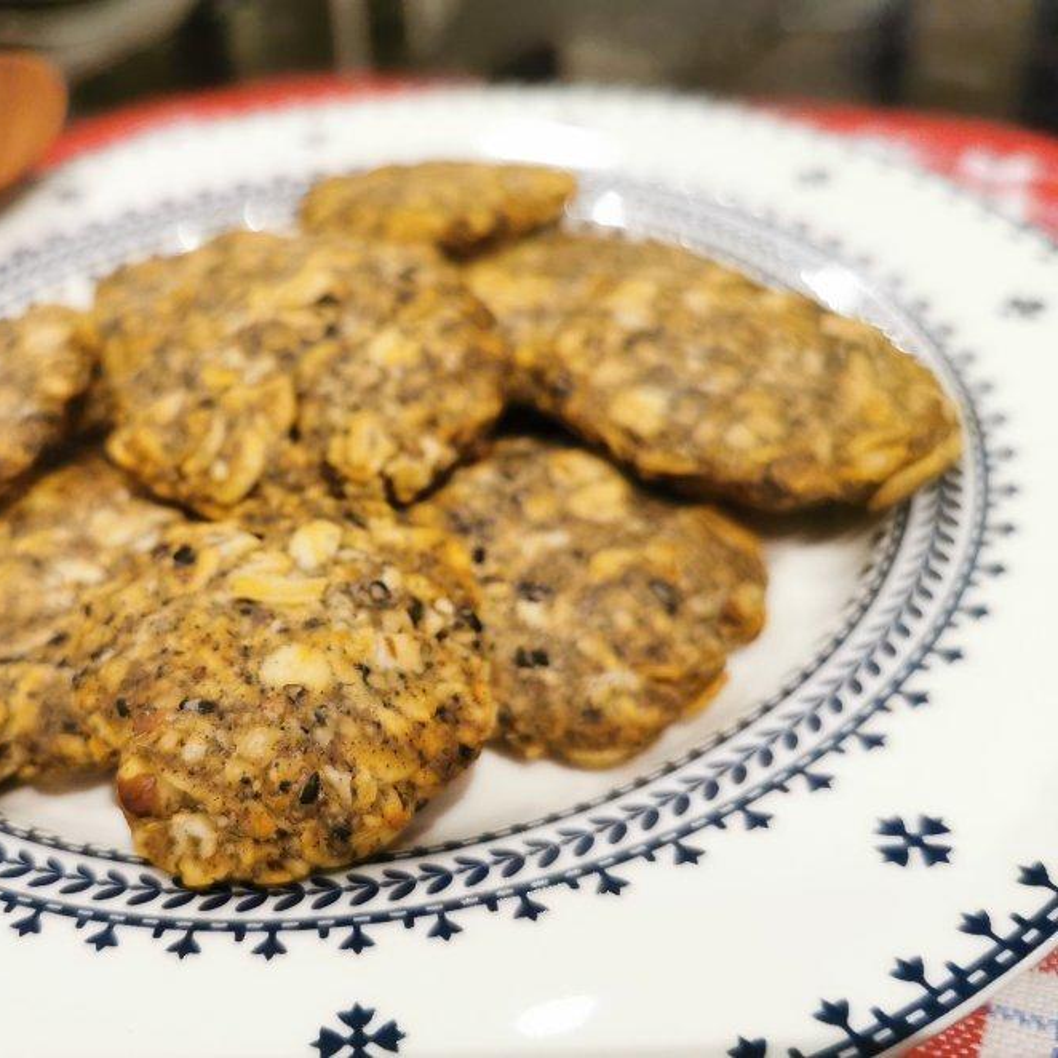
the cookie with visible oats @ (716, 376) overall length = 7.5 cm
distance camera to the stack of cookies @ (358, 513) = 23.9 cm
